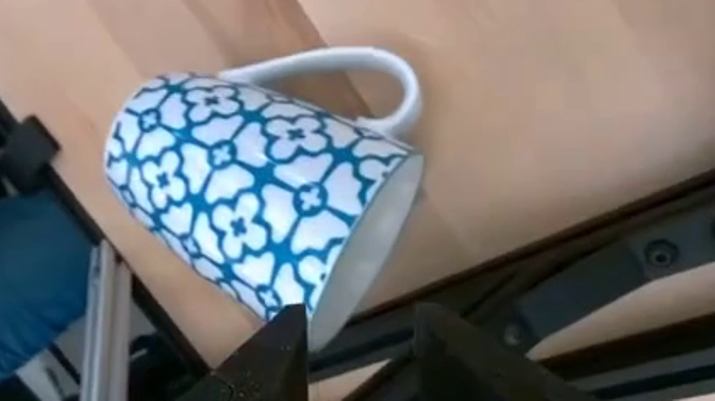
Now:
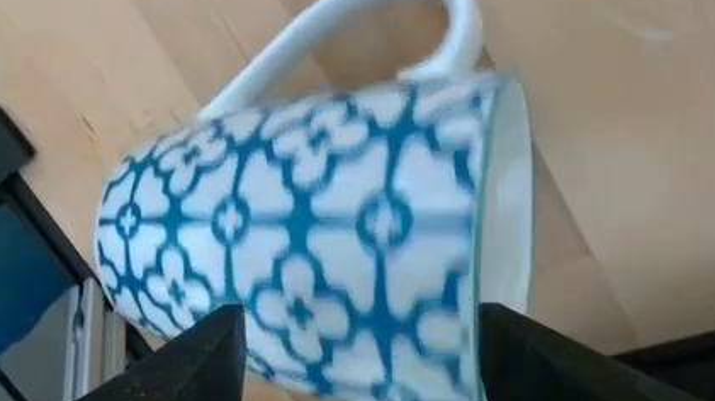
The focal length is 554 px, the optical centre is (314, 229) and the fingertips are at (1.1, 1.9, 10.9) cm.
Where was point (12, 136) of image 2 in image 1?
[44, 137]
